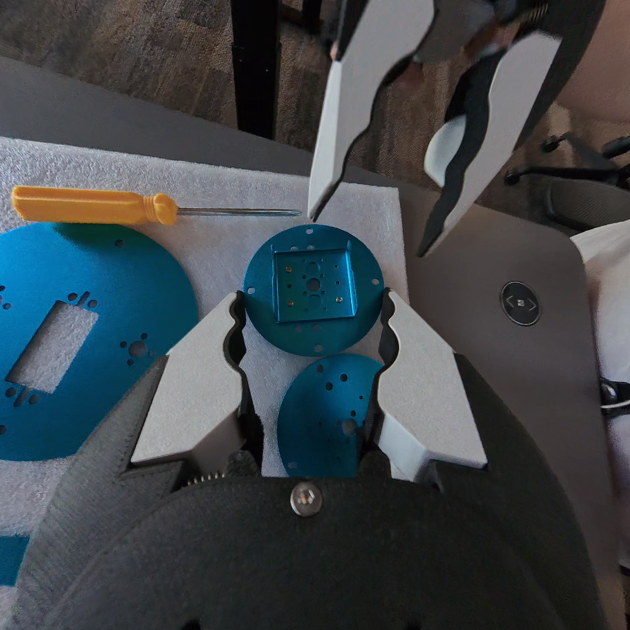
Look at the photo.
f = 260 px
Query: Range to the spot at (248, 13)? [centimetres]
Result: The spot at (248, 13) sits about 42.0 centimetres away.
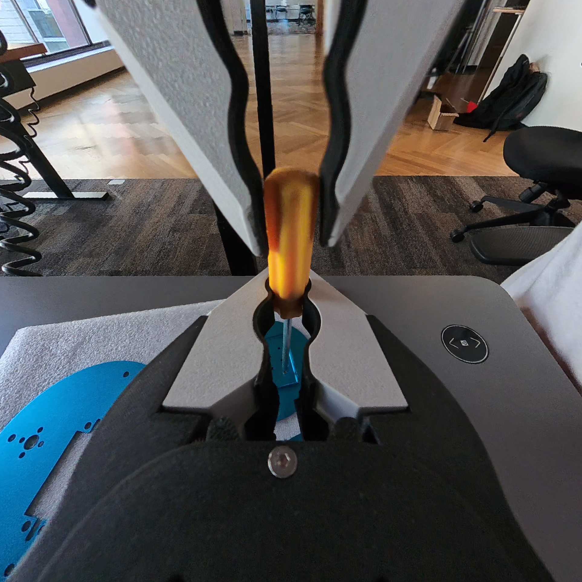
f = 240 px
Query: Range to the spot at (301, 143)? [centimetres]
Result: The spot at (301, 143) sits about 230.9 centimetres away.
